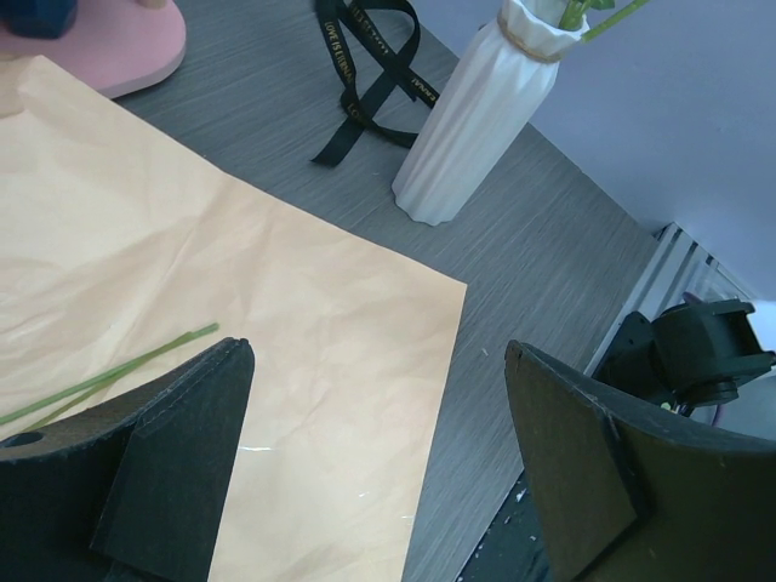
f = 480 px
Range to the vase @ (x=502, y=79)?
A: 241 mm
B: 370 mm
B
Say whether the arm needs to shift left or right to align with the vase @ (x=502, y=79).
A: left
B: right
B
